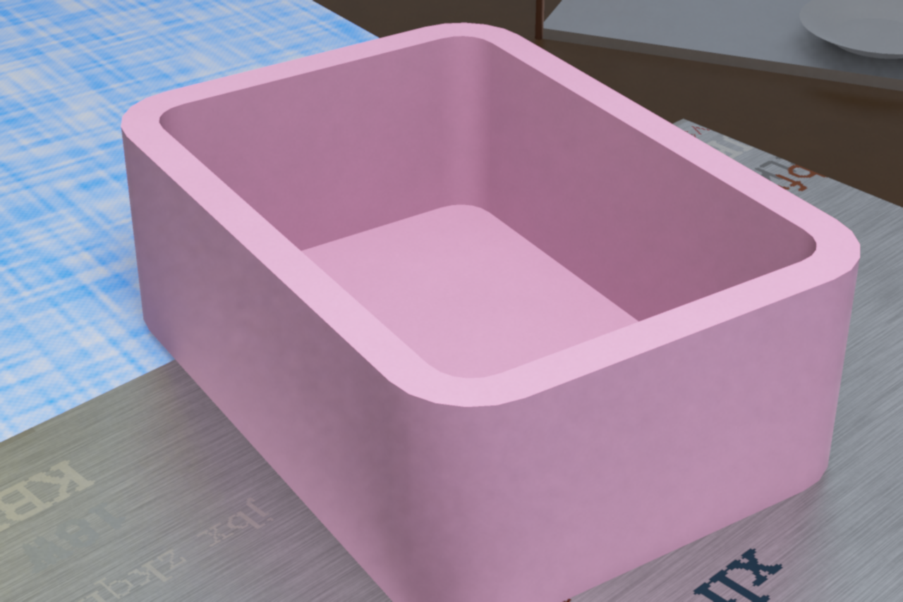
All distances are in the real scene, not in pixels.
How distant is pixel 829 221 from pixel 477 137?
113 millimetres

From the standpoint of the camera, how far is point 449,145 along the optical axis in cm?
40.4

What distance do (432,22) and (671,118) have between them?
1.338ft

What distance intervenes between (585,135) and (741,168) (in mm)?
44

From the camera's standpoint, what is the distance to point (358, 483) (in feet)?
0.96

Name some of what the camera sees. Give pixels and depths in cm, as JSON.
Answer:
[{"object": "tray", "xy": [482, 277], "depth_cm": 38.4}]

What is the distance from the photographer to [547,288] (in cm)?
37.9

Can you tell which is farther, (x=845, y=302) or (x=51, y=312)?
(x=51, y=312)

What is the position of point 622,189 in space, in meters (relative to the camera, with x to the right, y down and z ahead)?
(0.037, -0.024, 0.358)

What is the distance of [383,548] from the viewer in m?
0.29

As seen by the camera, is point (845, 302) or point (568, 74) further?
point (568, 74)

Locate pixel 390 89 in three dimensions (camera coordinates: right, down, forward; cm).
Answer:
(-1.4, -4.9, 38.7)

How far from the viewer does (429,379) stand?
0.882 ft

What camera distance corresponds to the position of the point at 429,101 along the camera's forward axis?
0.40 meters

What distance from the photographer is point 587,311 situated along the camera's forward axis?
37.1cm

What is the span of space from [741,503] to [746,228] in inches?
2.15

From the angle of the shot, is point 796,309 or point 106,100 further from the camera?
point 106,100

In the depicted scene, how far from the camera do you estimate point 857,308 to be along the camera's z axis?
0.38 metres
